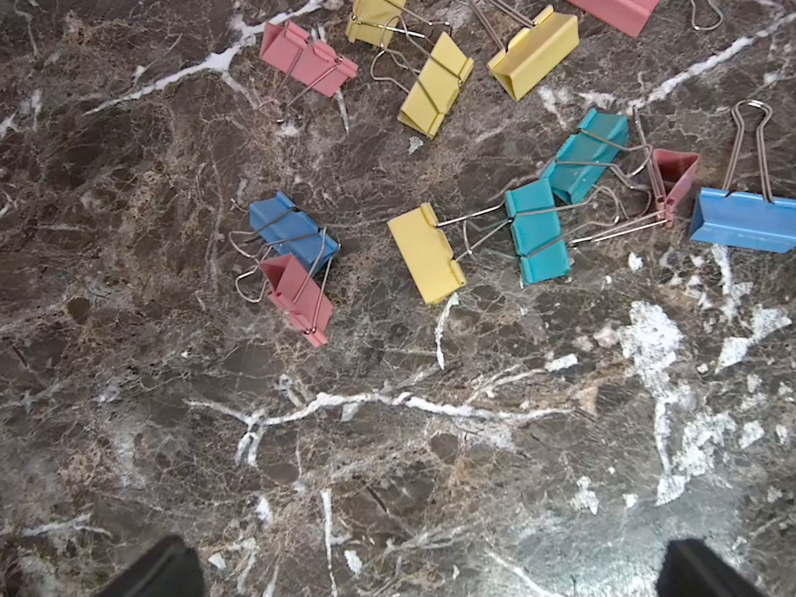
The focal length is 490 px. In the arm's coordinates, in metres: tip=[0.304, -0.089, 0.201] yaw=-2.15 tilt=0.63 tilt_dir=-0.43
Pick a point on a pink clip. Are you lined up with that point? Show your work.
Pink clip: at (621, 2)
Where the gripper would land, going straight down: (464, 434)
Error right in the picture ≈ 0.096 m
Error up in the picture ≈ 0.230 m
Picture right, in the arm's axes = (cos(yaw), sin(yaw)) = (cos(-2.15), sin(-2.15)) = (-0.547, -0.837)
Picture up, in the arm's axes = (-sin(yaw), cos(yaw)) = (0.837, -0.547)
Move = error right * picture right + error up * picture up = 0.096 * (-0.547, -0.837) + 0.230 * (0.837, -0.547) = (0.140, -0.206) m
Target = tip + move = (0.304, -0.089) + (0.140, -0.206) = (0.444, -0.295) m
Length of the move = sqrt(0.140^2 + (-0.206)^2) = 0.249 m
Lined up (within 0.02 m)? 0.249 >= 0.02, so no
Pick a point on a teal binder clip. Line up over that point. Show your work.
Teal binder clip: at (539, 239)
Where the gripper would land, going straight down: (464, 434)
Error right in the picture ≈ 0.044 m
Error up in the picture ≈ 0.102 m
Picture right, in the arm's axes = (cos(yaw), sin(yaw)) = (cos(-2.15), sin(-2.15)) = (-0.547, -0.837)
Picture up, in the arm's axes = (-sin(yaw), cos(yaw)) = (0.837, -0.547)
Move = error right * picture right + error up * picture up = 0.044 * (-0.547, -0.837) + 0.102 * (0.837, -0.547) = (0.061, -0.093) m
Target = tip + move = (0.304, -0.089) + (0.061, -0.093) = (0.365, -0.182) m
Length of the move = sqrt(0.061^2 + (-0.093)^2) = 0.111 m
Lined up before the move (within 0.02 m)? 0.111 >= 0.02, so no
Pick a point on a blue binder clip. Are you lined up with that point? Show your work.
Blue binder clip: at (753, 221)
Where the gripper would land, going straight down: (464, 434)
Error right in the picture ≈ 0.155 m
Error up in the picture ≈ 0.107 m
Picture right, in the arm's axes = (cos(yaw), sin(yaw)) = (cos(-2.15), sin(-2.15)) = (-0.547, -0.837)
Picture up, in the arm's axes = (-sin(yaw), cos(yaw)) = (0.837, -0.547)
Move = error right * picture right + error up * picture up = 0.155 * (-0.547, -0.837) + 0.107 * (0.837, -0.547) = (0.005, -0.188) m
Target = tip + move = (0.304, -0.089) + (0.005, -0.188) = (0.309, -0.277) m
Length of the move = sqrt(0.005^2 + (-0.188)^2) = 0.188 m
Lined up (within 0.02 m)? 0.188 >= 0.02, so no
